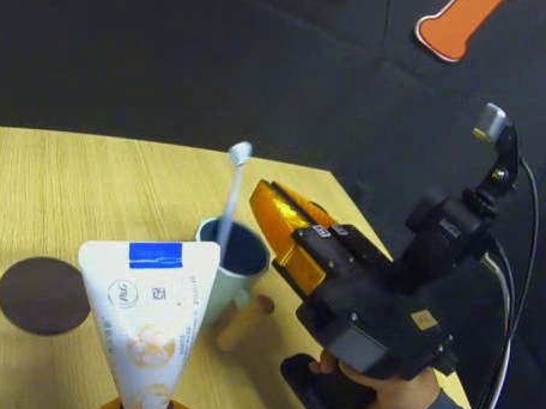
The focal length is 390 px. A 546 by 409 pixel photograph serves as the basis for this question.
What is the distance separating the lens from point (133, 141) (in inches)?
25.90

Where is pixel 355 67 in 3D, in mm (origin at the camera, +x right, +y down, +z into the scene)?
(169, -282, 665)

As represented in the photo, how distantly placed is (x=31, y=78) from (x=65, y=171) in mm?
175

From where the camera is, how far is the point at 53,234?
0.412 meters

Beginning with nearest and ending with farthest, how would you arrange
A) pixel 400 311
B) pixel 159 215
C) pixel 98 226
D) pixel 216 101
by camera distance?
pixel 400 311, pixel 98 226, pixel 159 215, pixel 216 101

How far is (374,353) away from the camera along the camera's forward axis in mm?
208

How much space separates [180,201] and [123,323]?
517 mm

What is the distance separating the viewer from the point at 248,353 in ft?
1.401

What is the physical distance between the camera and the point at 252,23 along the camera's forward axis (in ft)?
1.716

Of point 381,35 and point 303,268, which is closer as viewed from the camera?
point 303,268

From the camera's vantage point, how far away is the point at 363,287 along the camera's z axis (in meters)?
0.243

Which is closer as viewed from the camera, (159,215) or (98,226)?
(98,226)

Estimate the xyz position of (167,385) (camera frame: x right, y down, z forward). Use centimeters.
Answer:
(-2.7, 5.9, 9.6)

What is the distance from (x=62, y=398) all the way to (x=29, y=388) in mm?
35

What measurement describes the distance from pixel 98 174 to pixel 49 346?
0.328m

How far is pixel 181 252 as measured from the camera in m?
0.104

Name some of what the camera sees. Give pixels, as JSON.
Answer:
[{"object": "mug", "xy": [231, 261]}]

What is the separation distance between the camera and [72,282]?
0.374m
